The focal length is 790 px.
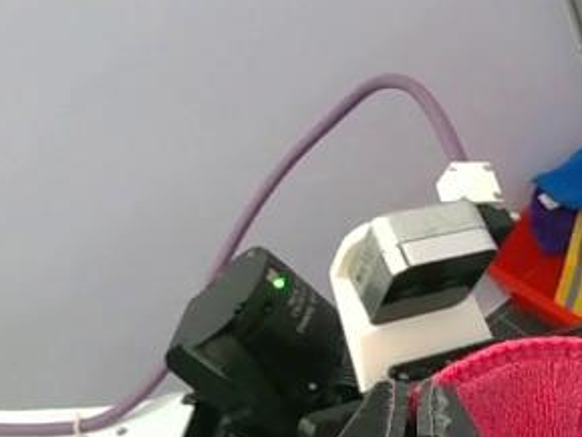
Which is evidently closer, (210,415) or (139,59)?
(210,415)

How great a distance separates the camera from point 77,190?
818 mm

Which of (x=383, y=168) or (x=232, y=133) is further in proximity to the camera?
(x=383, y=168)

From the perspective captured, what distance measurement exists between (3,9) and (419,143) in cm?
44.2

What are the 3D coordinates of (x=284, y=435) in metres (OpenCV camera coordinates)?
(-0.003, 0.098, 0.352)

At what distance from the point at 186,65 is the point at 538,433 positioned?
2.293ft

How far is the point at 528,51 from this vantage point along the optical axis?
0.936 metres

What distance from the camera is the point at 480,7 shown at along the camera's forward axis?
897 mm

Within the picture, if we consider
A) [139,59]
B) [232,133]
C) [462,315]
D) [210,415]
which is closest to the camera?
[462,315]

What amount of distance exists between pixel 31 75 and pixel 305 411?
532 millimetres

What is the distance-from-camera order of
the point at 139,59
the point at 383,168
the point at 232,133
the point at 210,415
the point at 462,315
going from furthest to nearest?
the point at 383,168 > the point at 232,133 > the point at 139,59 > the point at 210,415 > the point at 462,315

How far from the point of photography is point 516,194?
0.995m

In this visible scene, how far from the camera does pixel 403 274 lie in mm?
260

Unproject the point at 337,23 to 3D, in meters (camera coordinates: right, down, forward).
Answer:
(0.051, -0.202, 0.850)

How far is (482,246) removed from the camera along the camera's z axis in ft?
0.880

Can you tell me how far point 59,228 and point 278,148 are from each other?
0.769 feet

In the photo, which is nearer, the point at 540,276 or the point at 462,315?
the point at 462,315

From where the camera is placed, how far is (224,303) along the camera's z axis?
34.6 centimetres

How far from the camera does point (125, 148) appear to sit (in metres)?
0.820

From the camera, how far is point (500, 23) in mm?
913

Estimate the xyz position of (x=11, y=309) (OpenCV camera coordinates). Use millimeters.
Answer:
(-273, 92, 832)

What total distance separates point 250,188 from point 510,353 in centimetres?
72.4

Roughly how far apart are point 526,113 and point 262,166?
34.1 cm
